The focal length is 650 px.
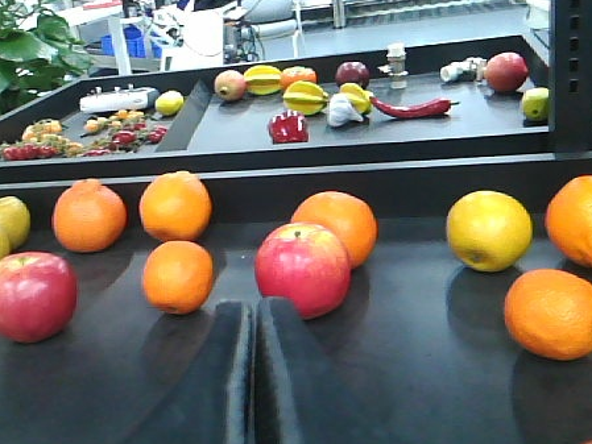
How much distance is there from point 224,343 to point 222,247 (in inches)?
27.03

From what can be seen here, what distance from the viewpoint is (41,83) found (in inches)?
66.37

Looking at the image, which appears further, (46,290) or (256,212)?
(256,212)

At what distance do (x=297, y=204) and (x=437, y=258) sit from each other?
0.619 feet

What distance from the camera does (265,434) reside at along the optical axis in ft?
0.290

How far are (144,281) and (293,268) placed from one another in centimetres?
16.8

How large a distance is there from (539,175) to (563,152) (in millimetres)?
50

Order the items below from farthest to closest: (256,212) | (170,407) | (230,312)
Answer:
(256,212) > (230,312) > (170,407)

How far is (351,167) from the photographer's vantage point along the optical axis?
0.800 metres

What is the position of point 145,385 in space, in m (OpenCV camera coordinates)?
(-0.122, 0.133, 0.533)

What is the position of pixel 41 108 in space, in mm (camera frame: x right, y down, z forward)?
(-596, -265, 1487)

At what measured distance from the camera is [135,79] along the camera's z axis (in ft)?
5.492

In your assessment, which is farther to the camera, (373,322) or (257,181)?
(257,181)

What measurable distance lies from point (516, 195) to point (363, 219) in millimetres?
193

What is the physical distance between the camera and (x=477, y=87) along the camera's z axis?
1335 millimetres

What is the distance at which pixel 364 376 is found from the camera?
0.541m

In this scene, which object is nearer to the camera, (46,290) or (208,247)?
(46,290)

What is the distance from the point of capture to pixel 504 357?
21.28 inches

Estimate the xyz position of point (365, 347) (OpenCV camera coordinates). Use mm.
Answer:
(59, 108, 577)

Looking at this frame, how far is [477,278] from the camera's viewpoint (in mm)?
659

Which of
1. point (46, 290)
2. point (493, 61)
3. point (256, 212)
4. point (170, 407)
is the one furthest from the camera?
point (493, 61)

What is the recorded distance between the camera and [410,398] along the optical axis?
20.18 inches

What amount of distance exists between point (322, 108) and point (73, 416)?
0.914 metres
